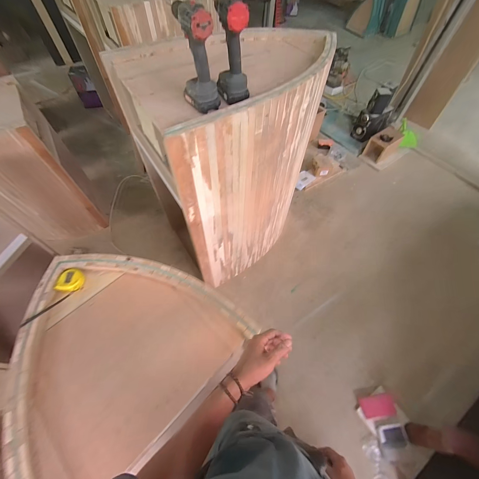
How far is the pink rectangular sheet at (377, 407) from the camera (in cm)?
124.0
